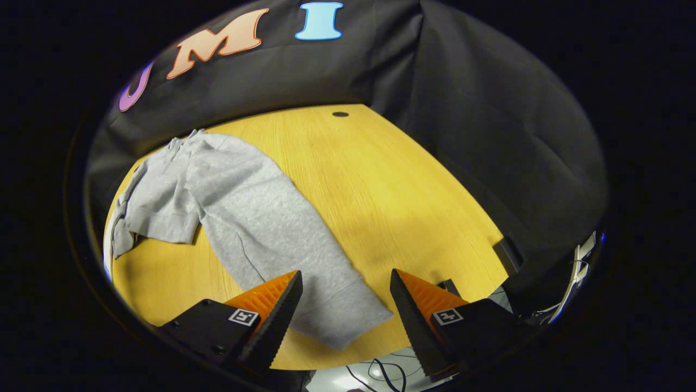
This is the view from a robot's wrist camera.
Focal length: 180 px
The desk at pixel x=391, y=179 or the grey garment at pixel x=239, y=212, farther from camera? the desk
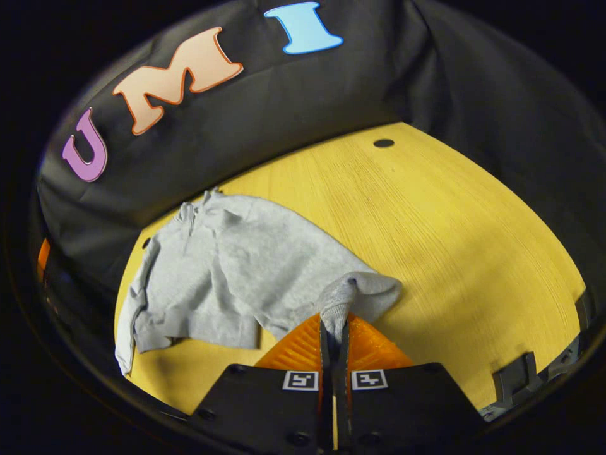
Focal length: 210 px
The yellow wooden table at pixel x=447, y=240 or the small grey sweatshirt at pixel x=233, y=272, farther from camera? the small grey sweatshirt
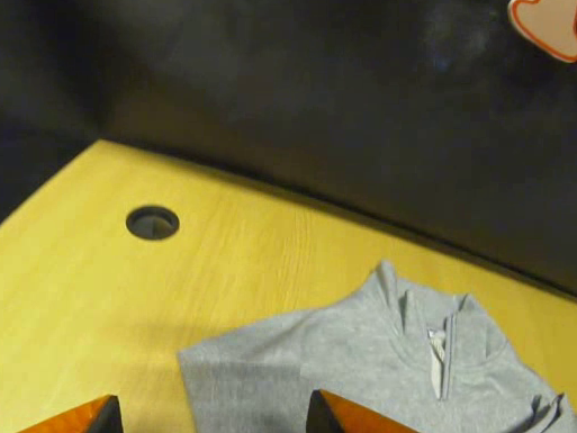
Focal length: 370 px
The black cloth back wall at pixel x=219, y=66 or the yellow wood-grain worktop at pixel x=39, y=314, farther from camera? the black cloth back wall
